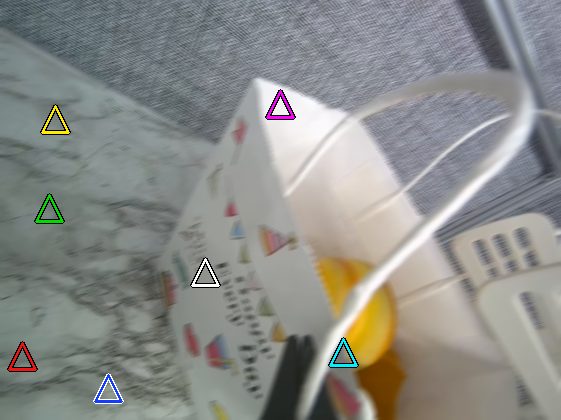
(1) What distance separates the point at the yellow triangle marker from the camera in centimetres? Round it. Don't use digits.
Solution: Thirty-three centimetres
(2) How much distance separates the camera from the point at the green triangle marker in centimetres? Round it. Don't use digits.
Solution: Twenty-seven centimetres
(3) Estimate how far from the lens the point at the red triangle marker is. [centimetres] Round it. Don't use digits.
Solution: Twenty-one centimetres
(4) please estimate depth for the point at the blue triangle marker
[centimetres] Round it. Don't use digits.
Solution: Twenty-three centimetres
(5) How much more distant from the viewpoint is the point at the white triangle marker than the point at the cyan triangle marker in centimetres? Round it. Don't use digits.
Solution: Ten centimetres
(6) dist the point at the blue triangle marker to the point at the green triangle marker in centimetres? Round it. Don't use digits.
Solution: Nineteen centimetres
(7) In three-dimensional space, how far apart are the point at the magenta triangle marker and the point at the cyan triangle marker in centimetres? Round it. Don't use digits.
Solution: Thirteen centimetres
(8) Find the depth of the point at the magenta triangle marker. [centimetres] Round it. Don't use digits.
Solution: Fourteen centimetres
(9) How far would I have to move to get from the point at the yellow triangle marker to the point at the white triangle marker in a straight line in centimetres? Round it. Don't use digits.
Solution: Thirty-two centimetres
